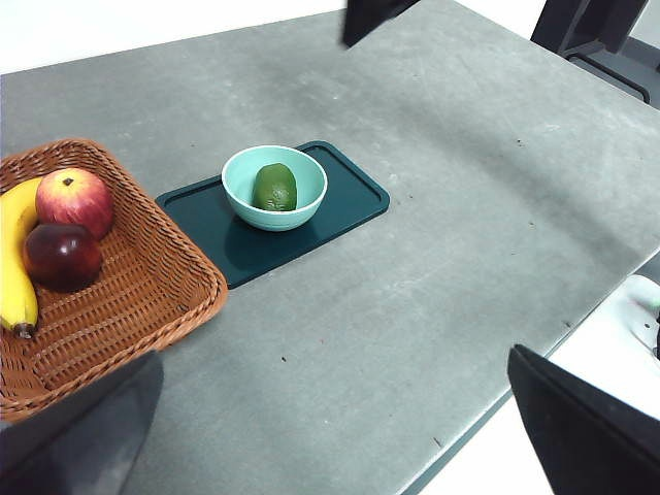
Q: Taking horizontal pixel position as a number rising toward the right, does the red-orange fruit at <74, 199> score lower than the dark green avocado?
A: Yes
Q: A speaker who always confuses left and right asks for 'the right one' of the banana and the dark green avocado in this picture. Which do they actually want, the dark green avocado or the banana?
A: The banana
